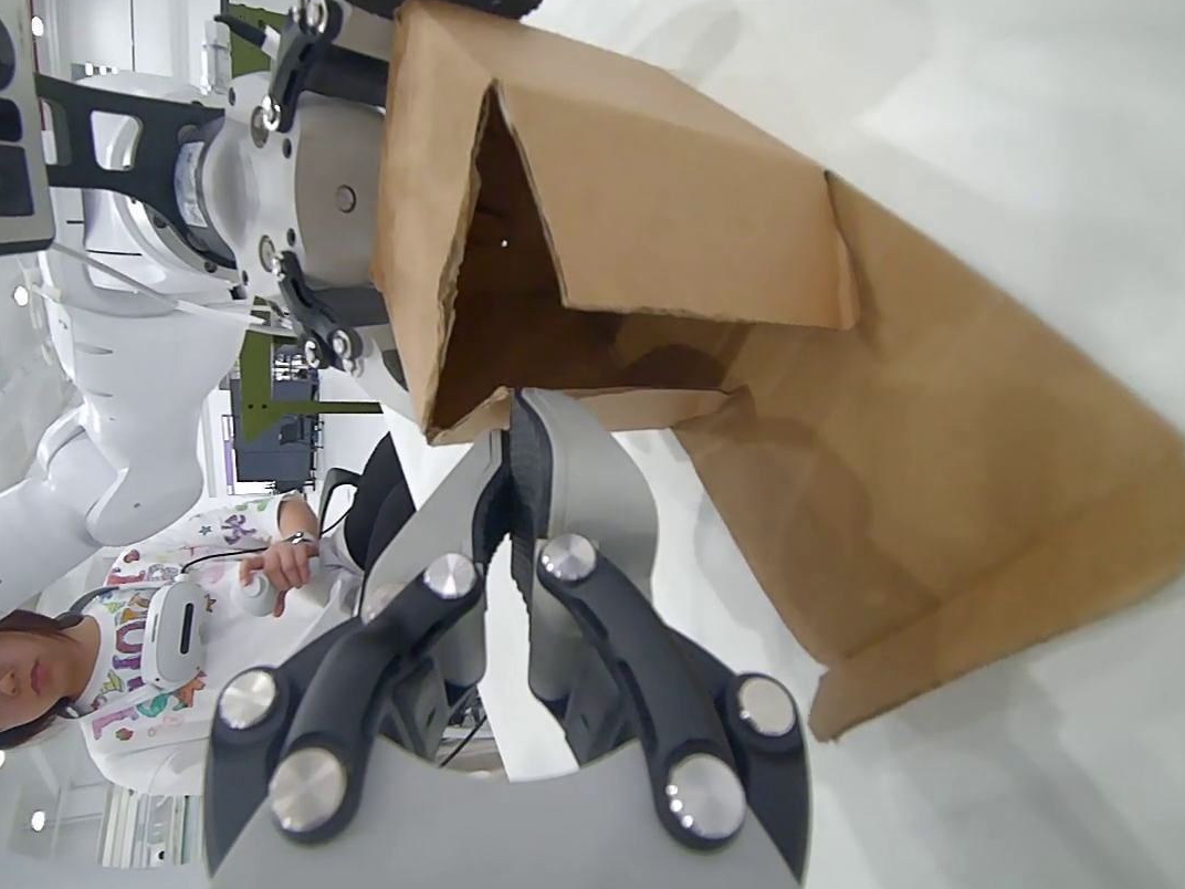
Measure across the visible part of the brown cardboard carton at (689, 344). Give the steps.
Actual size ≈ 16.3 cm
Endpoints: (389, 114), (1062, 631)
Apparent size = sqrt((1062 - 389)^2 + (631 - 114)^2) = 849 px
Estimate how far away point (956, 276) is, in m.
0.088
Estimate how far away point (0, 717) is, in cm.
62.3
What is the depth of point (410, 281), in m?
0.120
